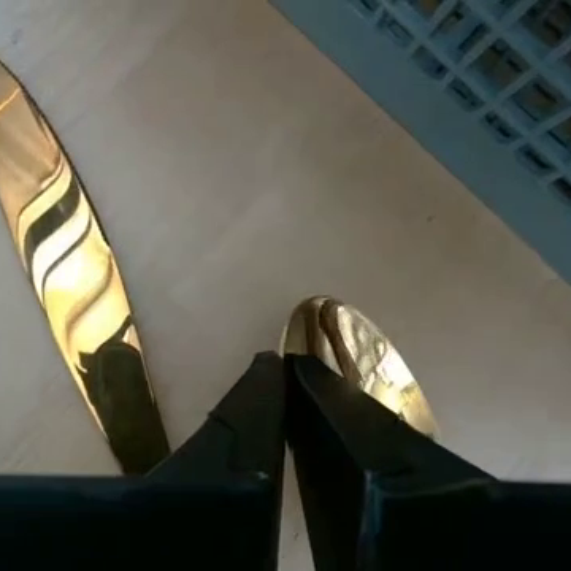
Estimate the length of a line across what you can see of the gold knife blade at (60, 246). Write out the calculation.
Physical size ≈ 1.9 cm
Edge pixels: (23, 262), (102, 229)
Size in pixels = sqrt((102 - 23)^2 + (262 - 229)^2) = 86 px
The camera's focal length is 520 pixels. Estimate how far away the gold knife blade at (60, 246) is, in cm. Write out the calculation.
Distance from the camera = focal length * physical size / size in pixels = 520 * 1.9 / 86 = 11.5 cm
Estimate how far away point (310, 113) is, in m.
0.136
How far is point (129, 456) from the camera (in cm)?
10.9
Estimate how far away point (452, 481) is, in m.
0.057
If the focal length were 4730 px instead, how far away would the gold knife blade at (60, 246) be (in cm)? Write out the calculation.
Distance from the camera = focal length * physical size / size in pixels = 4730 * 1.9 / 86 = 104.5 cm
